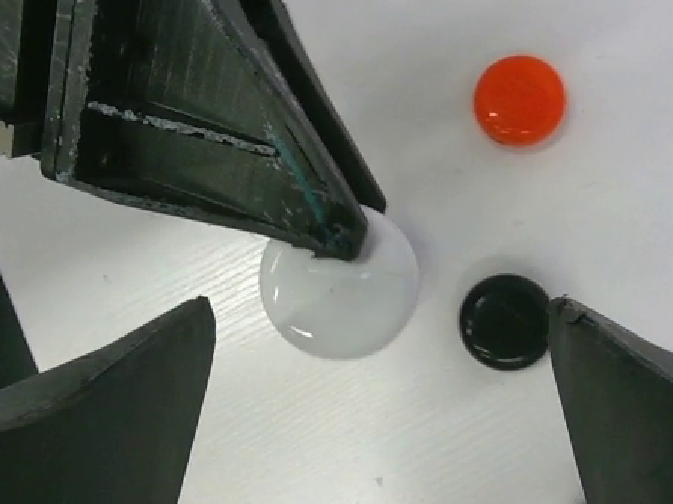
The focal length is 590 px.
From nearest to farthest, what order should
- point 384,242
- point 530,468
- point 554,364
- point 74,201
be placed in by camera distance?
point 554,364 < point 384,242 < point 530,468 < point 74,201

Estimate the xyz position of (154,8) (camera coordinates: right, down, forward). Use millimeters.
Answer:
(-45, -61, 150)

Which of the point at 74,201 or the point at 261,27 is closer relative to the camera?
the point at 261,27

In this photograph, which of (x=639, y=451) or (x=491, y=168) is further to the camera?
(x=491, y=168)

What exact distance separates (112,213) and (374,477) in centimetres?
21.4

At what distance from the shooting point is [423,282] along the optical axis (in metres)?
0.315

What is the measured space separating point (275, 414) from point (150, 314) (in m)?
0.092

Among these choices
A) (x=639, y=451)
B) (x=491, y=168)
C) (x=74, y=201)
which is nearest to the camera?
(x=639, y=451)

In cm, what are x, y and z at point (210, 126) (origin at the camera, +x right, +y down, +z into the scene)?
(-3.3, -3.3, 15.7)

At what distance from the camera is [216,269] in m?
0.341

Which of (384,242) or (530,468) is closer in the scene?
(384,242)

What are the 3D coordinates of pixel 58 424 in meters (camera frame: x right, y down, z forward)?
(-0.037, 0.023, 0.082)

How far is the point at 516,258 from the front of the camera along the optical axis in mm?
307

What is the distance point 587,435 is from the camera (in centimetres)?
11.8

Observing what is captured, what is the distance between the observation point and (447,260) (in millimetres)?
314

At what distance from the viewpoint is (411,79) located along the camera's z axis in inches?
13.11

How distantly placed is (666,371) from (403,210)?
0.236 metres

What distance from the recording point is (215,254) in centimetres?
34.2

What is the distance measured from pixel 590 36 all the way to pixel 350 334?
24.3cm

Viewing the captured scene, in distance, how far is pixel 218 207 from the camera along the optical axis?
16.5 cm

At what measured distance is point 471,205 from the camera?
1.036ft

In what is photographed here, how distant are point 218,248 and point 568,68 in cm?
22.1

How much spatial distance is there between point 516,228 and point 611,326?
7.75 inches
